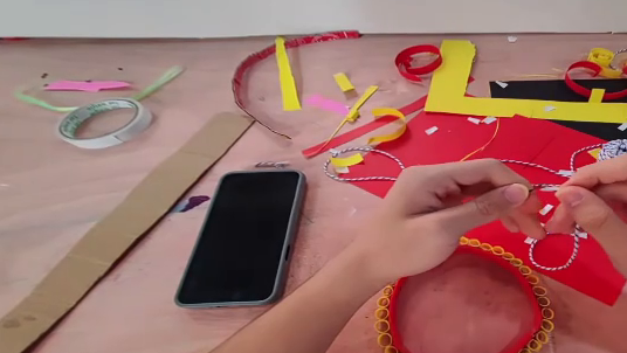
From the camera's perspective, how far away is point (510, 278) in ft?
0.886

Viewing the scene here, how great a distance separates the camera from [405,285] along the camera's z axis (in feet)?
0.997

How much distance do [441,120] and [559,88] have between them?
16.3cm

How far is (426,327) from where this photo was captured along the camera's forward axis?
27.2cm

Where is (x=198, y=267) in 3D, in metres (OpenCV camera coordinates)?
(-0.090, 0.103, 0.368)

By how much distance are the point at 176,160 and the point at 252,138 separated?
3.28 inches

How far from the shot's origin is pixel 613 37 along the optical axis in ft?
1.404

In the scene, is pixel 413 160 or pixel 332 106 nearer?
pixel 413 160

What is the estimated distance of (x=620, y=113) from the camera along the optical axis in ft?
1.108

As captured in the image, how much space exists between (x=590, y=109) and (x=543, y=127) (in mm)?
70

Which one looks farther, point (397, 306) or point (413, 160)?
point (413, 160)

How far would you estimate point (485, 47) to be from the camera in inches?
18.99

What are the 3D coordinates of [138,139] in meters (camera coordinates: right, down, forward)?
(-0.183, -0.055, 0.532)

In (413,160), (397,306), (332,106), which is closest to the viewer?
(397,306)

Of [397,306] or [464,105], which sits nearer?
[397,306]

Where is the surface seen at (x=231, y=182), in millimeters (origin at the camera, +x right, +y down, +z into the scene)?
(-74, 9, 428)

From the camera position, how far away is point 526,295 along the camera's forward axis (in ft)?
0.836

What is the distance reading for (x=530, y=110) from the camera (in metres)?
0.383

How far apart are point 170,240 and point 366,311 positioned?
8.35 inches

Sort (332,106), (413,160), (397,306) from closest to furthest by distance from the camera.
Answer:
(397,306), (413,160), (332,106)

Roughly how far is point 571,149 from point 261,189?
0.322m

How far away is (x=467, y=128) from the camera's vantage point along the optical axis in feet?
1.287

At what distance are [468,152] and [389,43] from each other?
27.7 cm
